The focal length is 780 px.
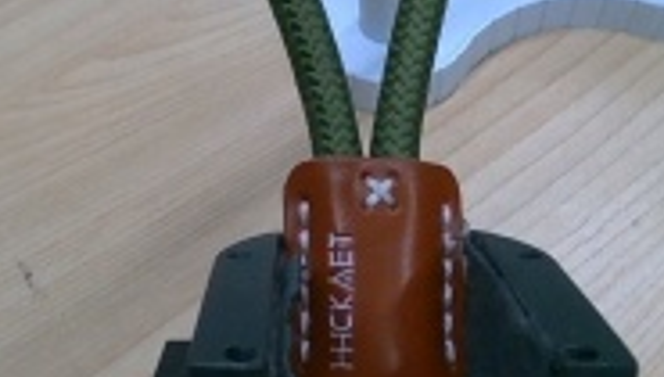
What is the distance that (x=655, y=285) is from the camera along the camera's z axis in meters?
0.233

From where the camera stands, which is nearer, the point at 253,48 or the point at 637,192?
the point at 637,192

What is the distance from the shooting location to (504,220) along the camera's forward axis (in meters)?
0.245

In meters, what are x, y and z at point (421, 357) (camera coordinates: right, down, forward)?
(0.011, 0.021, 0.097)

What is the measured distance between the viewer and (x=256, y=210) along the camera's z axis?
24.9 centimetres

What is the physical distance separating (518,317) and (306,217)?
3.3 centimetres

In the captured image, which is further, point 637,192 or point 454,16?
point 454,16

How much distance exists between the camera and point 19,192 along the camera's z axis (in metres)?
0.255

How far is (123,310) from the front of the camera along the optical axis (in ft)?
0.757

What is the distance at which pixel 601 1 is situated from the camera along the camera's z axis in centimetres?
27.9

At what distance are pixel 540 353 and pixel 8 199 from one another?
0.712 feet

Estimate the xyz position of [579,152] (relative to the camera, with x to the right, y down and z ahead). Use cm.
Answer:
(8.0, -1.1, 25.9)

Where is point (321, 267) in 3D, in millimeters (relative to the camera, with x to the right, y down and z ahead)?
(-1, 10, 101)

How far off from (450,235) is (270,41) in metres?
0.196

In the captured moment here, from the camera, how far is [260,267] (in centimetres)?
9.3

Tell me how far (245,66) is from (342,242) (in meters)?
0.190

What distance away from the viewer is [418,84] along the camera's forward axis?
4.50 inches

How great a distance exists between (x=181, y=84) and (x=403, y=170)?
0.613 ft

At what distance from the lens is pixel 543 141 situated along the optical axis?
26.1 centimetres

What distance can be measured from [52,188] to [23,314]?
1.77 inches

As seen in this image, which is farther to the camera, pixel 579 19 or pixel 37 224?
pixel 579 19
